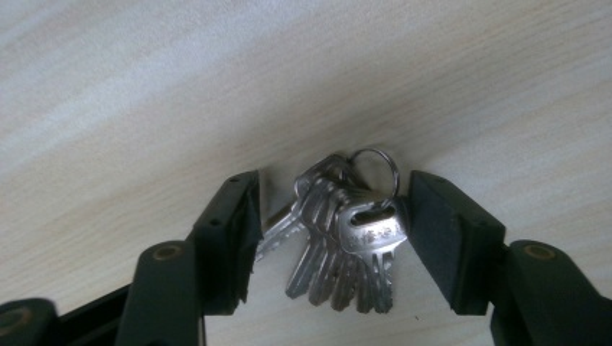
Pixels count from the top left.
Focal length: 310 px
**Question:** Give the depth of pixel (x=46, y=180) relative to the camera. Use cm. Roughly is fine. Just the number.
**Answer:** 11

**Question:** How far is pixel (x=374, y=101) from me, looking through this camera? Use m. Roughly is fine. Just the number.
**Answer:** 0.10

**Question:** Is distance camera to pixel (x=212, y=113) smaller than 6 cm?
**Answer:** no

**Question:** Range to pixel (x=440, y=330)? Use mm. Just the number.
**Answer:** 130

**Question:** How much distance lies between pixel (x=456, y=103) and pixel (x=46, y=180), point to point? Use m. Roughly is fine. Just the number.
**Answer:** 0.14

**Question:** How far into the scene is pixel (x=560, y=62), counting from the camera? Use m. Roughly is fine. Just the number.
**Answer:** 0.09

